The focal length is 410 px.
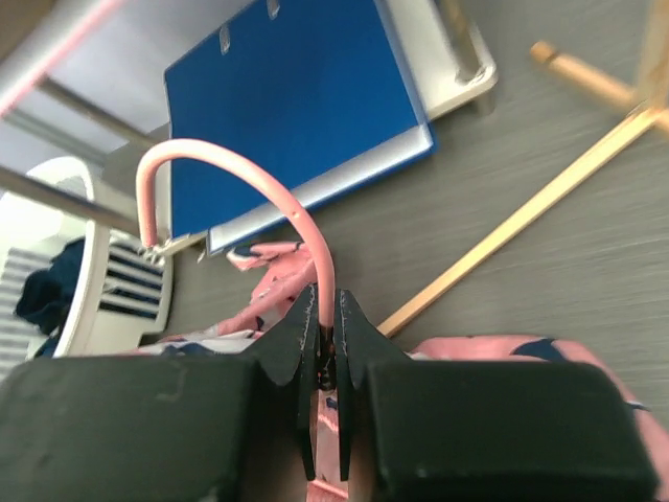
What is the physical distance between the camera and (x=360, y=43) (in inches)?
16.58

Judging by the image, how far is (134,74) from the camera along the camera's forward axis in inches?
28.34

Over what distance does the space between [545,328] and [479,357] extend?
0.213 feet

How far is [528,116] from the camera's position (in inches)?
17.43

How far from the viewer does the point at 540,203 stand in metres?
0.38

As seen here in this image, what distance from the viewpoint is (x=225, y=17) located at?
0.62 metres

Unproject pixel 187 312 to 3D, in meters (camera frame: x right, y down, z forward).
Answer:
(-0.225, 0.094, 0.619)

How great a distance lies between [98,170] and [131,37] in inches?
13.76

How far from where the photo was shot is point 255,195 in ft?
1.49

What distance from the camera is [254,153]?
464 millimetres

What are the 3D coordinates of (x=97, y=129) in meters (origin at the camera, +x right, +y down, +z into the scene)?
(-0.495, -0.252, 0.842)

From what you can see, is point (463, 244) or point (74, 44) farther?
point (463, 244)

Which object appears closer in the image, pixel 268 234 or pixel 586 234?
pixel 586 234

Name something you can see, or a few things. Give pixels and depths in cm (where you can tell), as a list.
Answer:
- thin pink hanger (277, 194)
- blue folder (303, 105): 44.1 cm

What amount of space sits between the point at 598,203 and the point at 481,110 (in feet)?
0.53

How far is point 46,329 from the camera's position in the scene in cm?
65.4

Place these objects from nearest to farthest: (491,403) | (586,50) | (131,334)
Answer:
1. (491,403)
2. (586,50)
3. (131,334)

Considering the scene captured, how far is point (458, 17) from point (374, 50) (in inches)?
3.50
